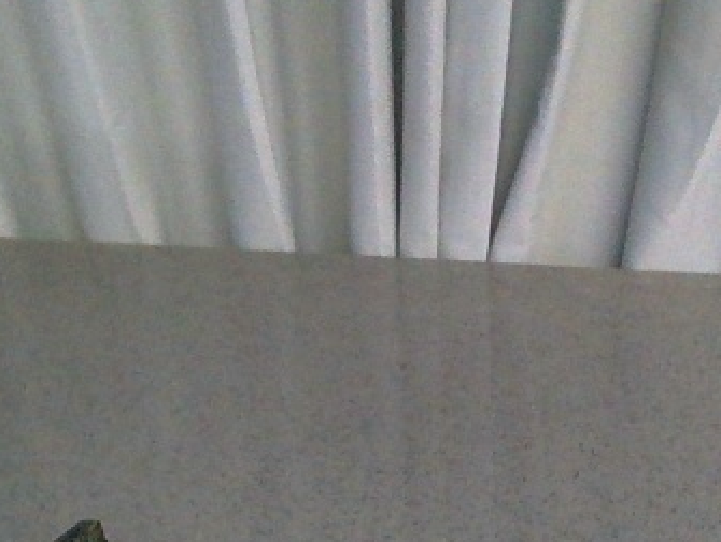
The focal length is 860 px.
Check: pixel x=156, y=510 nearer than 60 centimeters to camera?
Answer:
Yes.
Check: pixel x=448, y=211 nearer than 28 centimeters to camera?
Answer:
No.
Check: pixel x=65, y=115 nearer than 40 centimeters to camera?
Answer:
No.
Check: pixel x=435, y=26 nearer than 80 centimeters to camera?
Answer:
Yes.
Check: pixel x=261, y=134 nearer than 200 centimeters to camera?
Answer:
Yes.
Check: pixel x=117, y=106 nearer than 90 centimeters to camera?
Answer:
Yes.
